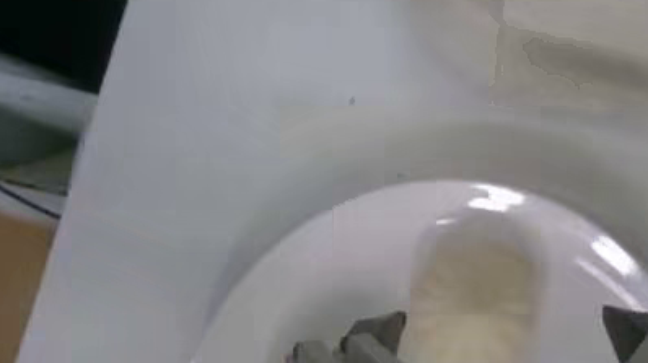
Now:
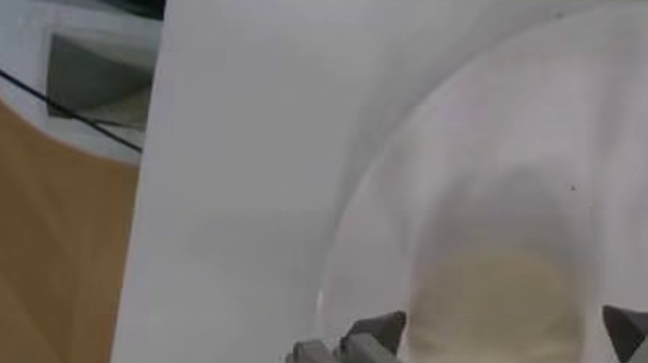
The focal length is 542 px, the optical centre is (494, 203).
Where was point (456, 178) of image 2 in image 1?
[304, 301]
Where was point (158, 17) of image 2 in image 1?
[92, 90]
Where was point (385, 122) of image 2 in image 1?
[254, 251]
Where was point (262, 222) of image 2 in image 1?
[142, 327]
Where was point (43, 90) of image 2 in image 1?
out of view
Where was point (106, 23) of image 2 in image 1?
[33, 91]
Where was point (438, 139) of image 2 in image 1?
[291, 271]
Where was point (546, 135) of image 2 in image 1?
[379, 271]
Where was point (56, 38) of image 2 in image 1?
out of view
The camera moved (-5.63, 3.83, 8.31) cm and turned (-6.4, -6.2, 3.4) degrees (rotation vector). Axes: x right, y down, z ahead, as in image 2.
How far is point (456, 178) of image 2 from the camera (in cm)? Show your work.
Match in image 1: (304, 301)
Lens distortion: small
Without the rotation = (304, 301) rotated by (6.4, 6.2, -3.4) degrees = (374, 246)
Parallax in x = 374 - 456 = -82 px
Pixels from centre = 374 - 494 = -120 px
Depth = (focal length × move right - pixels from centre × move ahead) / parallax = (542 × (-5.63) - (-120) × 8.31) / (-82) = (-3051.46 - (-997.2)) / (-82) = -2054.26 / (-82) = 25.1 cm
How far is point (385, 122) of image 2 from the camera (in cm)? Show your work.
Match in image 1: (254, 251)
Lens distortion: small
Without the rotation = (254, 251) rotated by (6.4, 6.2, -3.4) degrees = (323, 201)
Parallax in y = 201 - 122 = 79 px
Pixels from centre = 201 - 203 = -2 px
Depth = (focal length × move down - pixels from centre × move ahead) / parallax = (542 × 3.83 - (-2) × 8.31) / 79 = (2075.86 - (-16.62)) / 79 = 2092.48 / 79 = 26.5 cm
